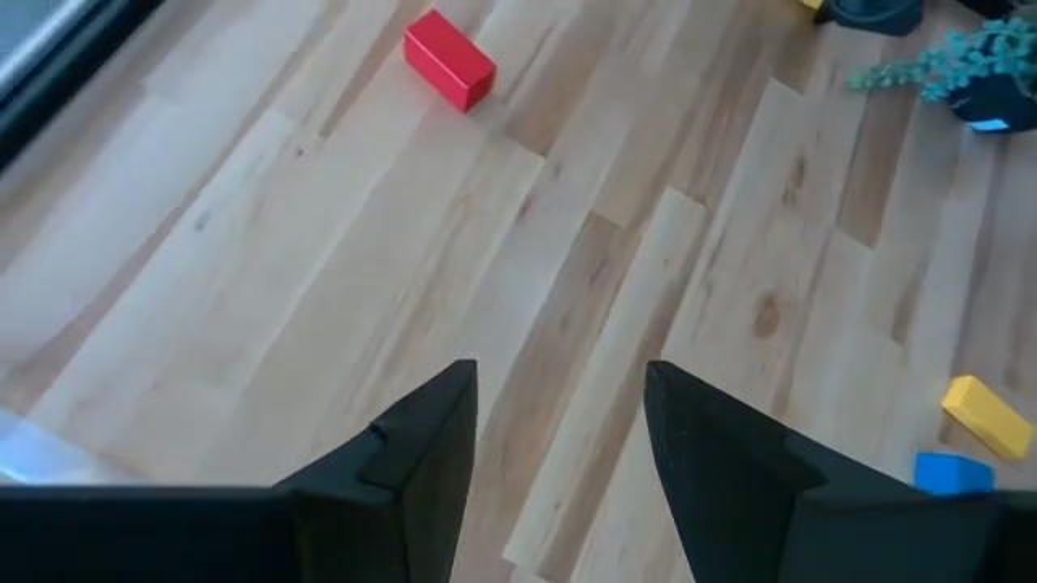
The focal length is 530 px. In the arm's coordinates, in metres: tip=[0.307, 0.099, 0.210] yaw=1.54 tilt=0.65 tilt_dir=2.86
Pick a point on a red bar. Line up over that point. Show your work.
Red bar: pixel (448, 59)
Going straight down, the gripper lands at: (471, 427)
Offset right in the picture: about -0.025 m
Offset up in the picture: about 0.239 m
Picture right, in the arm's axes = (cos(yaw), sin(yaw)) = (cos(1.54), sin(1.54)) = (0.031, 1.000)
Picture up, in the arm's axes = (-sin(yaw), cos(yaw)) = (-1.000, 0.031)
Move = offset right * picture right + offset up * picture up = -0.025 * (0.031, 1.000) + 0.239 * (-1.000, 0.031) = (-0.240, -0.018) m
New position = tip + move = (0.307, 0.099) + (-0.240, -0.018) = (0.067, 0.081) m
Length of the move = sqrt((-0.240)^2 + (-0.018)^2) = 0.241 m
Lined up before moving (within 0.02 m)? 0.241 >= 0.02, so no
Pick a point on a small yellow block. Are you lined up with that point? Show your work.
Small yellow block: pixel (974, 405)
Going straight down, the gripper lands at: (471, 427)
Offset right in the picture: about 0.373 m
Offset up in the picture: about 0.016 m
Picture right, in the arm's axes = (cos(yaw), sin(yaw)) = (cos(1.54), sin(1.54)) = (0.031, 1.000)
Picture up, in the arm's axes = (-sin(yaw), cos(yaw)) = (-1.000, 0.031)
Move = offset right * picture right + offset up * picture up = 0.373 * (0.031, 1.000) + 0.016 * (-1.000, 0.031) = (-0.004, 0.373) m
New position = tip + move = (0.307, 0.099) + (-0.004, 0.373) = (0.303, 0.472) m
Length of the move = sqrt((-0.004)^2 + 0.373^2) = 0.373 m
Lined up (within 0.02 m)? 0.373 >= 0.02, so no
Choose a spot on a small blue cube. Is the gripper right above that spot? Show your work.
Small blue cube: pixel (951, 475)
Going straight down, the gripper lands at: (471, 427)
Offset right in the picture: about 0.326 m
Offset up in the picture: about -0.032 m
Picture right, in the arm's axes = (cos(yaw), sin(yaw)) = (cos(1.54), sin(1.54)) = (0.031, 1.000)
Picture up, in the arm's axes = (-sin(yaw), cos(yaw)) = (-1.000, 0.031)
Move = offset right * picture right + offset up * picture up = 0.326 * (0.031, 1.000) + (-0.032) * (-1.000, 0.031) = (0.042, 0.325) m
New position = tip + move = (0.307, 0.099) + (0.042, 0.325) = (0.349, 0.424) m
Length of the move = sqrt(0.042^2 + 0.325^2) = 0.328 m
Lined up (within 0.02 m)? 0.328 >= 0.02, so no
